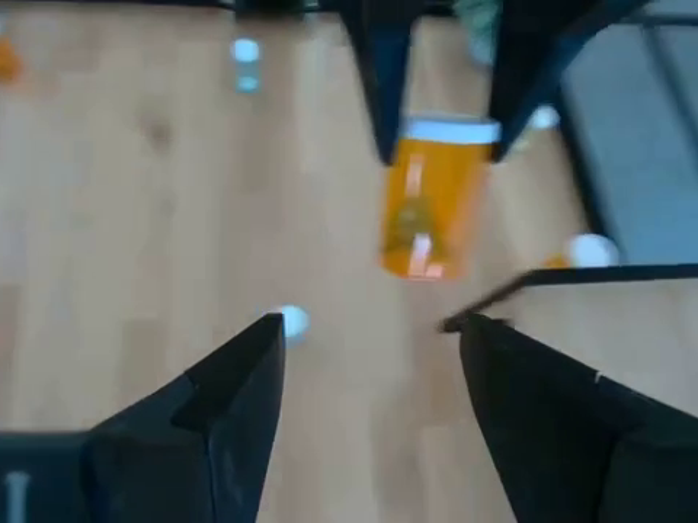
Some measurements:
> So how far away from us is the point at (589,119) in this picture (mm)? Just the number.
1749
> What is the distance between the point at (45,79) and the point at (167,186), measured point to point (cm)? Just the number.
20
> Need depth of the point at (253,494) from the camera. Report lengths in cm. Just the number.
8
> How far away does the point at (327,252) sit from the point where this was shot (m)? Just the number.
0.51
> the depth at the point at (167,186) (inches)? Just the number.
20
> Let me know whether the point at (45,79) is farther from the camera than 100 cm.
no
